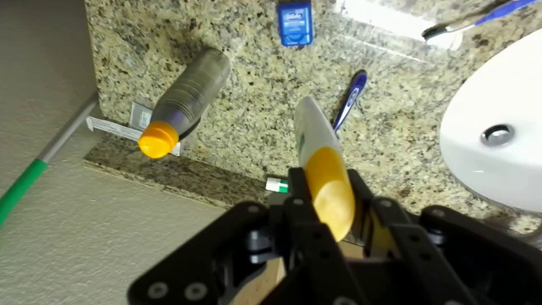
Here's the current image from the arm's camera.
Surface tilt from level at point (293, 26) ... 6°
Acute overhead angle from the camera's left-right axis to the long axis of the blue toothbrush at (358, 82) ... 76°
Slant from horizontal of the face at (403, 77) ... 0°
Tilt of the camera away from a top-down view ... 42°
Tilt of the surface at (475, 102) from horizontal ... 3°
